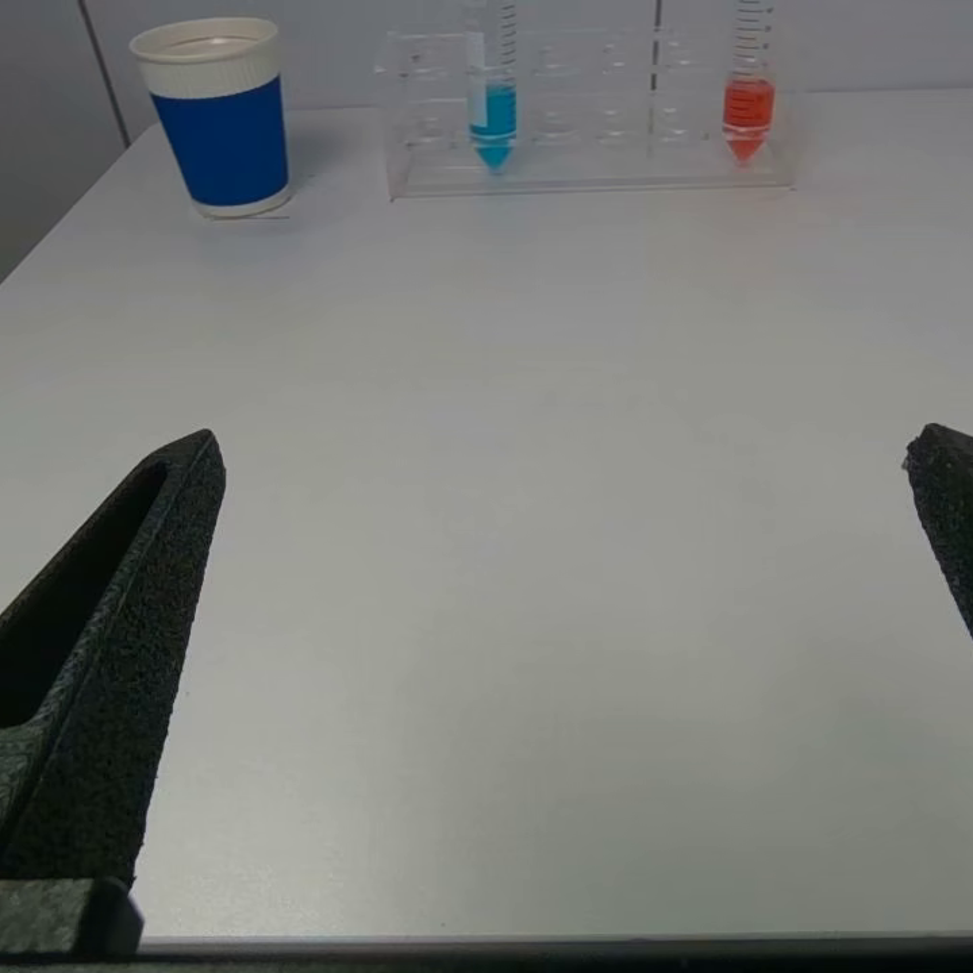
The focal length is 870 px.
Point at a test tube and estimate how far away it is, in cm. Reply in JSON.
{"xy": [495, 89], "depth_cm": 50.4}
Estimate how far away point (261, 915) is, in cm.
21.6
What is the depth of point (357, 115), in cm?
64.7
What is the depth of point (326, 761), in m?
0.247
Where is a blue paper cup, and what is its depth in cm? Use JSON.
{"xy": [207, 58], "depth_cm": 45.1}
